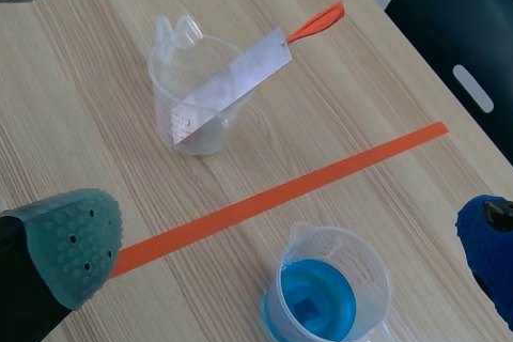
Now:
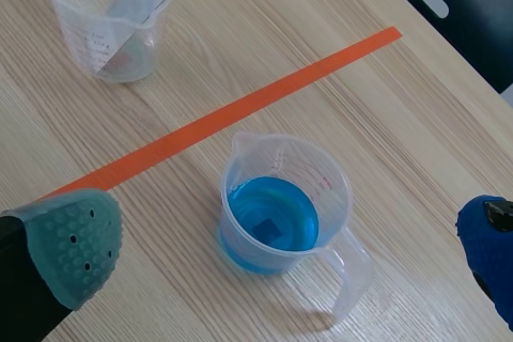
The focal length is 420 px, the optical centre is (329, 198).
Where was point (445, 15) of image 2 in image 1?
[489, 110]
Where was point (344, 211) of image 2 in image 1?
[384, 305]
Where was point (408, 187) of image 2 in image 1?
[442, 280]
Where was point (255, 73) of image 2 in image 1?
[312, 155]
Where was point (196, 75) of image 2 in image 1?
[259, 153]
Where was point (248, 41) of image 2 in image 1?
[309, 125]
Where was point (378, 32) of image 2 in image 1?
[427, 126]
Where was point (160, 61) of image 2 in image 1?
[230, 137]
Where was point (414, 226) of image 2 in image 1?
[444, 319]
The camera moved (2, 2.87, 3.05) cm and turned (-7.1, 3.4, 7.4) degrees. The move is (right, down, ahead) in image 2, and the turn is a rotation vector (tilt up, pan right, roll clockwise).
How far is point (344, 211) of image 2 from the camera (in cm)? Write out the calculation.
In image 1: (384, 305)
Lens distortion: small
With the camera's turn undone = (384, 305) rotated by (7.1, -3.4, -7.4) degrees = (368, 245)
Parallax in y = 245 - 211 = 34 px
Pixels from centre = 245 - 198 = 47 px
Depth = (focal length * move down - pixels from centre * move ahead) / parallax = (420 * 2.87 - 47 * 3.05) / 34 = (1205.4 - 143.35) / 34 = 1062.05 / 34 = 31.2 cm
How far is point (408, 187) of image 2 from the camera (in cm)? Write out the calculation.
In image 1: (442, 280)
Lens distortion: small
With the camera's turn undone = (442, 280) rotated by (7.1, -3.4, -7.4) degrees = (420, 213)
Parallax in y = 213 - 187 = 26 px
Pixels from centre = 213 - 198 = 15 px
Depth = (focal length * move down - pixels from centre * move ahead) / parallax = (420 * 2.87 - 15 * 3.05) / 26 = (1205.4 - 45.75) / 26 = 1159.65 / 26 = 44.6 cm
